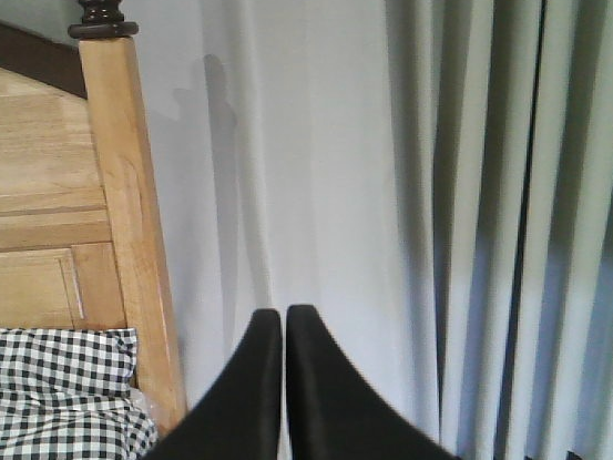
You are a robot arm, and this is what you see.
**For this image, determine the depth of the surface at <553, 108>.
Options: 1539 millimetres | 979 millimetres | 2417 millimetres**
979 millimetres

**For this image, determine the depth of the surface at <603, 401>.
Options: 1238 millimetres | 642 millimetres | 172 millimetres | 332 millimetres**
1238 millimetres

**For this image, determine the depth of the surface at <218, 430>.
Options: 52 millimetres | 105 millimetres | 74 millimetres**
74 millimetres

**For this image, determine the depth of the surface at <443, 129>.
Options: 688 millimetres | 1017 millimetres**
1017 millimetres

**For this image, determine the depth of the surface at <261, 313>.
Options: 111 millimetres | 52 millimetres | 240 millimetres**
111 millimetres

